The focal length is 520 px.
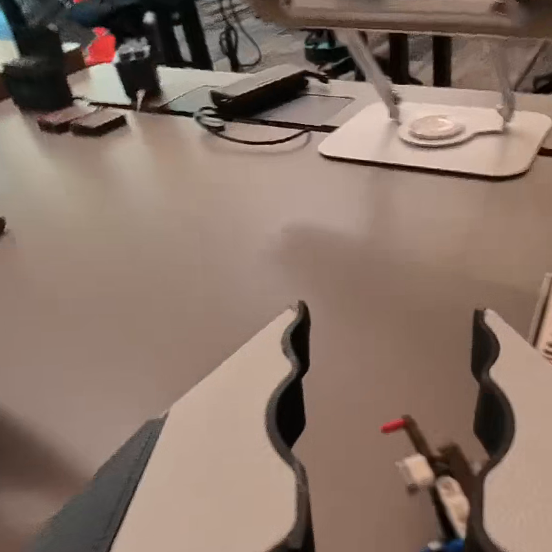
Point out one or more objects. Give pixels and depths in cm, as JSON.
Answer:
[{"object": "grey table", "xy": [175, 273], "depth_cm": 44.3}, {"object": "stand", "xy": [438, 132], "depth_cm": 55.3}]

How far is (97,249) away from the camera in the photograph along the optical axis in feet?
1.638

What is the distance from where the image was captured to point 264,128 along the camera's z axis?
682 millimetres

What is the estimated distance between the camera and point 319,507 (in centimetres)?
23.8

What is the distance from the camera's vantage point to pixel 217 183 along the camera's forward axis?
0.572 m

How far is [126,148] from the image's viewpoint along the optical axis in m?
0.696

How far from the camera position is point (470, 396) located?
26.9 cm

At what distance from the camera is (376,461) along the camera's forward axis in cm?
25.1

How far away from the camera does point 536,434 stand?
78 millimetres
